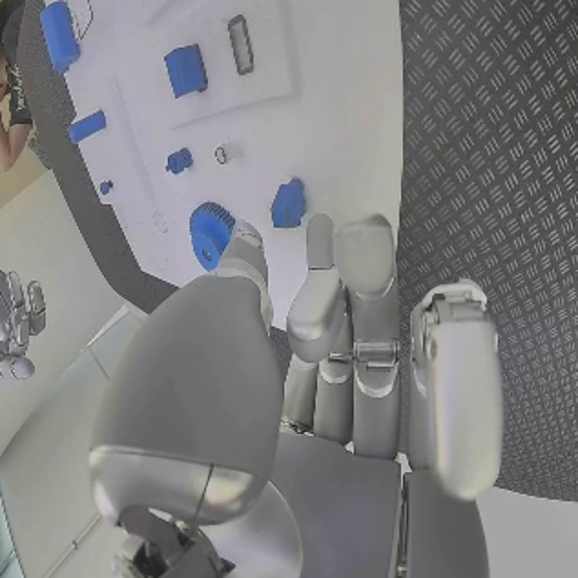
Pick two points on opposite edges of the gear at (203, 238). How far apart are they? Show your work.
True span ~ 4.6 cm
Endpoints: (195, 256), (220, 206)
Span in pixels = sqrt((220 - 195)**2 + (256 - 206)**2) = 56 px
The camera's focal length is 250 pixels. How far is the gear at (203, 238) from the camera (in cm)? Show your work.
Distance = focal length * true span / span in pixels = 250 * 4.6 / 56 = 20.5 cm
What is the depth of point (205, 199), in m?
0.20
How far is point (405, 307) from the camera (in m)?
0.15
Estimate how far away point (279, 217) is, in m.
0.13
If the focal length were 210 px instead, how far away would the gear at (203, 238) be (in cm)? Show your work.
Distance = focal length * true span / span in pixels = 210 * 4.6 / 56 = 17.2 cm
